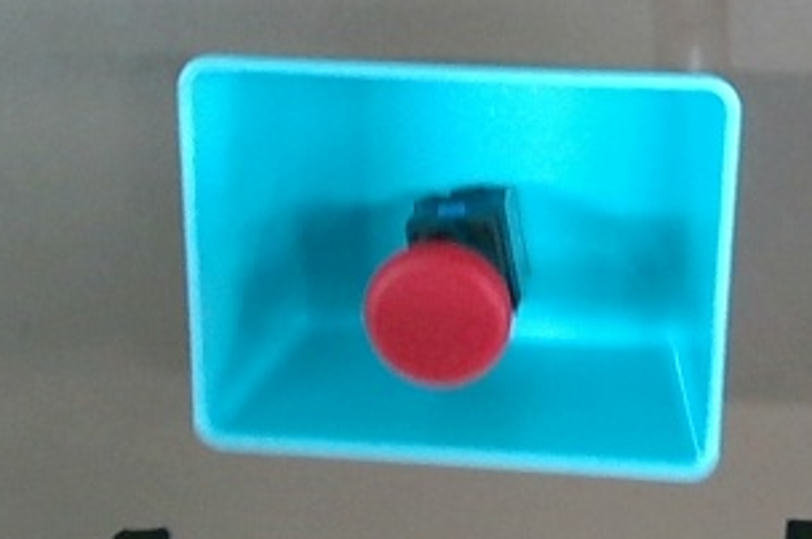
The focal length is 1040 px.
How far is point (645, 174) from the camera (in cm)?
34.2
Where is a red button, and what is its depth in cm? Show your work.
Location: (439, 305)
Opposite edges: (387, 261), (491, 365)
Size in pixels = √((491 − 387)² + (365 − 261)²) = 147 px
Actual size ≈ 3.9 cm
Depth = focal length × actual size / size in pixels = 1040 × 3.9 / 147 = 27.6 cm
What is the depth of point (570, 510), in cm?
36.7
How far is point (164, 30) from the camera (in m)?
0.341
